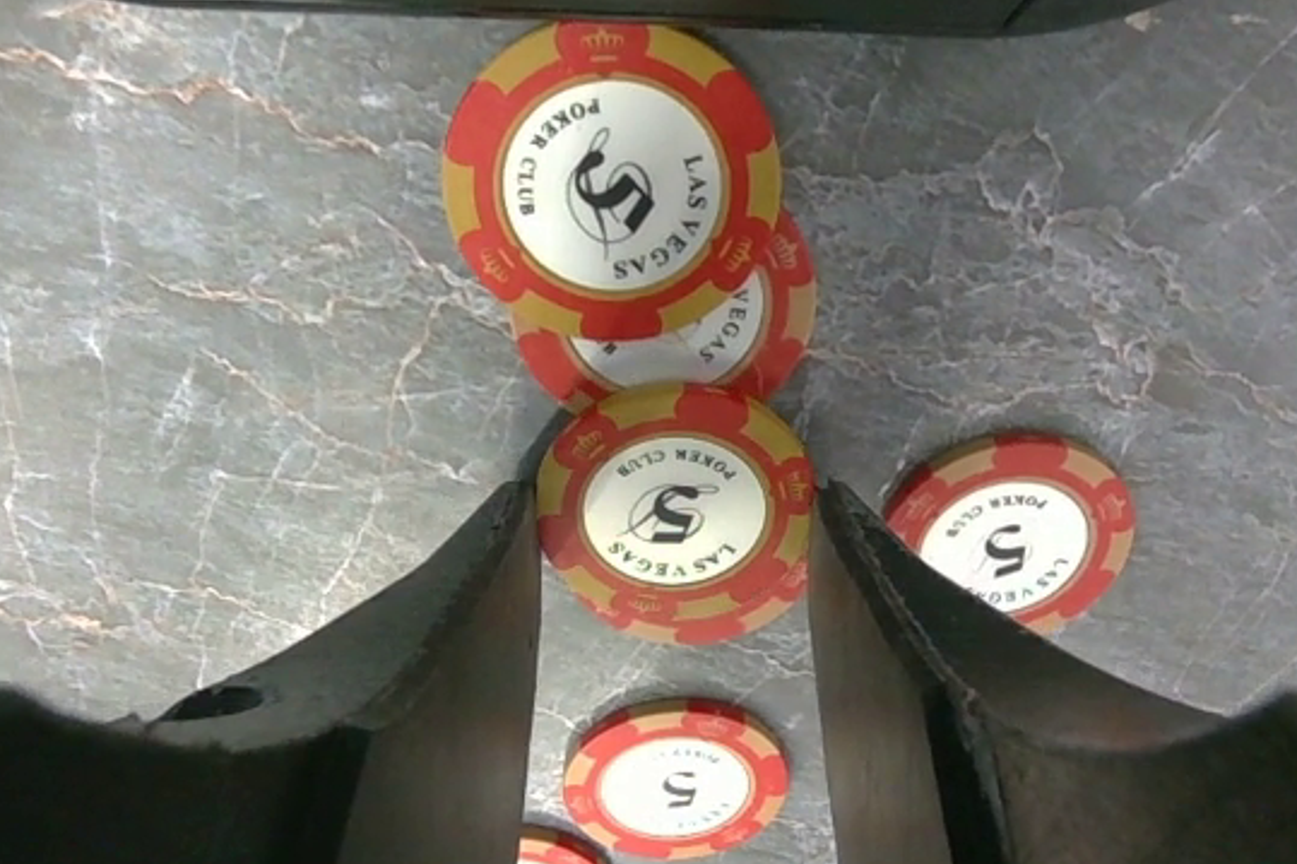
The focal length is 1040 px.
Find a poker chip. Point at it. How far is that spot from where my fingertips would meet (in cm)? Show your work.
Where the fingertips would meet: at (676, 501), depth ≈ 15.0 cm
Poker chip: at (612, 145), depth ≈ 12.1 cm
Ahead = object depth - fingertip depth = 12.1 - 15.0 = -2.9 cm
Right of the fingertips ≈ -0.7 cm
Down from the fingertips ≈ -4.4 cm
Total distance = √(ahead² + right² + down²) = √((-2.9)² + (-0.7)² + (-4.4)²) = 5.3 cm
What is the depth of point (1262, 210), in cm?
13.5
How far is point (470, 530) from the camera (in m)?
0.121
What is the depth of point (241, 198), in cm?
12.8
